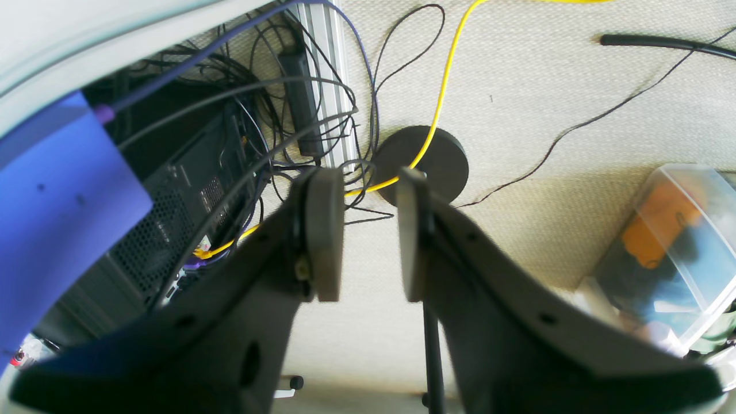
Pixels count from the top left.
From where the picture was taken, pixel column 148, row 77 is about 0.612 m away.
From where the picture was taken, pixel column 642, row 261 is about 0.688 m away.
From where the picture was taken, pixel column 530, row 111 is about 0.609 m away.
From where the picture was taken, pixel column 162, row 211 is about 0.417 m away.
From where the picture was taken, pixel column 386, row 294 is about 1.052 m away.
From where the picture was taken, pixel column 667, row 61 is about 0.533 m away.
